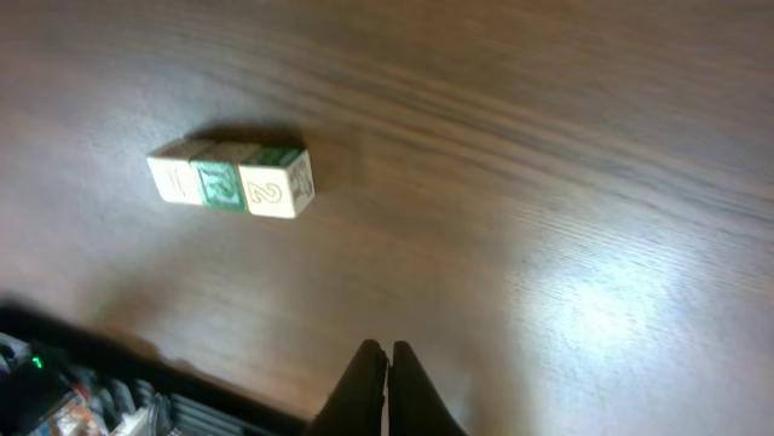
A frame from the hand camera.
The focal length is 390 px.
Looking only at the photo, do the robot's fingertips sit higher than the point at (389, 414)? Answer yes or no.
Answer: Yes
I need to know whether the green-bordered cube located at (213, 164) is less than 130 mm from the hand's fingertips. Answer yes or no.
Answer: No
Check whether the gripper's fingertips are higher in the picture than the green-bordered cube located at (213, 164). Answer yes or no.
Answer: No
